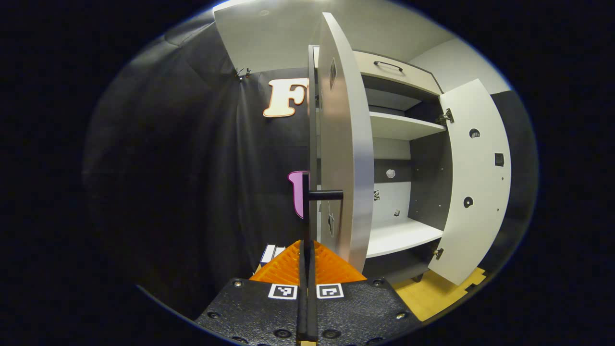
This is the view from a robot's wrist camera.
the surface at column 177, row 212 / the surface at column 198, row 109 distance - 15.3in
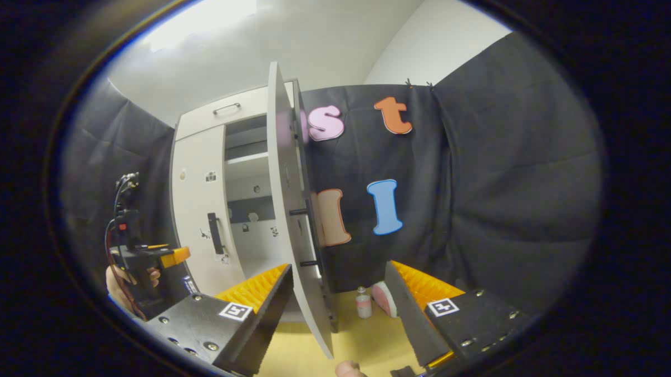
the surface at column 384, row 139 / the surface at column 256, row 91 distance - 27.6in
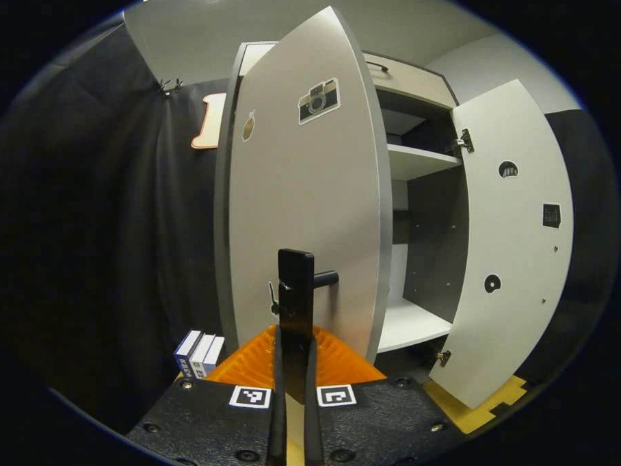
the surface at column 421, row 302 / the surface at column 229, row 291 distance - 21.8in
